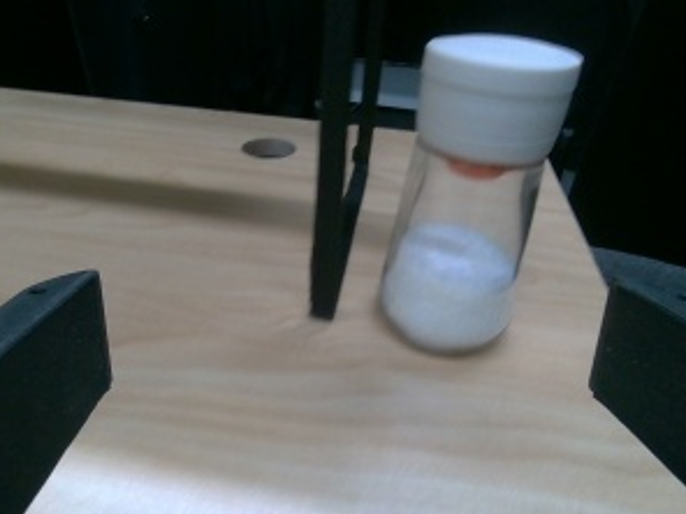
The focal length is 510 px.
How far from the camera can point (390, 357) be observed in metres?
0.214

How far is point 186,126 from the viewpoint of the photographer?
406 millimetres

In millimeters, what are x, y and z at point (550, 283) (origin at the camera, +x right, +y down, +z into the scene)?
(108, 14, 274)

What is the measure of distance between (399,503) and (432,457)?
22mm

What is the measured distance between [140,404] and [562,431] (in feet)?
0.508

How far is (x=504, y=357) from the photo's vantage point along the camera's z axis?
22.2 centimetres

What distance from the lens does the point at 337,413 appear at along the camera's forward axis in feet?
0.614

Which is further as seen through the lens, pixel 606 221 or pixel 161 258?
pixel 606 221

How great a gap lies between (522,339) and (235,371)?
5.06 inches

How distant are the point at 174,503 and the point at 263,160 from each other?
0.848 ft

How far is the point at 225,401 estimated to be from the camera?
0.606 ft

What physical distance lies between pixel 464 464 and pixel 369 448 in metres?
0.033

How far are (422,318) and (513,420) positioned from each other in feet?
0.167

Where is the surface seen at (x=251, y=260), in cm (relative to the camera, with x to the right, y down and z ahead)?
(-4.8, 0.2, 26.1)

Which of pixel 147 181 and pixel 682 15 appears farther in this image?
pixel 682 15

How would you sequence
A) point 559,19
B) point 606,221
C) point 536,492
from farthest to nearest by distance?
point 606,221, point 559,19, point 536,492

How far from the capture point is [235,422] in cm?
17.8

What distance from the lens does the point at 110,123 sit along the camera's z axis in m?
0.395

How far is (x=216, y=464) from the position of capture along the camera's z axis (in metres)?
0.164

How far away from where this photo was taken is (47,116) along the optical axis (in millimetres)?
394

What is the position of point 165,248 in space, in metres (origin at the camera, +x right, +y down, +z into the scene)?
(-0.094, -0.004, 0.260)

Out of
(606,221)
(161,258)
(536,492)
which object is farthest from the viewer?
(606,221)
